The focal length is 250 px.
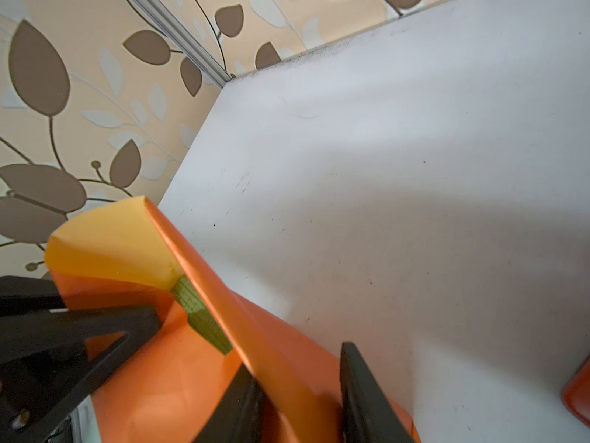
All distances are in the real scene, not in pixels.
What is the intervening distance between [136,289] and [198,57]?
698 mm

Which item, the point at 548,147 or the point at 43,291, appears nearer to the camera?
the point at 43,291

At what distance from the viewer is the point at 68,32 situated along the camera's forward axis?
51.0 cm

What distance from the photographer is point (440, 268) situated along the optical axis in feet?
0.608

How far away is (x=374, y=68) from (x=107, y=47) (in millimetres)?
592

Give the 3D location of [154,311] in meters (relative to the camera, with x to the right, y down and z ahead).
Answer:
(-0.087, 0.052, 0.159)

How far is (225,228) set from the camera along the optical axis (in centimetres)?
39.2

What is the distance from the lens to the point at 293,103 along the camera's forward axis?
416 mm

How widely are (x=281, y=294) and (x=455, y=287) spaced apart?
0.165 metres

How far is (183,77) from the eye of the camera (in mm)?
668

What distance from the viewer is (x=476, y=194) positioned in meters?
0.189

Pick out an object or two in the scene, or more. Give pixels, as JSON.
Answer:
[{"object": "green strip", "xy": [201, 314]}]

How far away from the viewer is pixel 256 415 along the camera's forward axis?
0.235 ft

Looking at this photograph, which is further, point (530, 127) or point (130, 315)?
point (530, 127)

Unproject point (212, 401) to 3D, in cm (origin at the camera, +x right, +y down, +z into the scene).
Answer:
(-4.3, 8.8, 13.4)

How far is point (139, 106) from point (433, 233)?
2.296 feet

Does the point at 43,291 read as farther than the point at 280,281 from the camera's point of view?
No

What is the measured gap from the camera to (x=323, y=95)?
0.373 meters
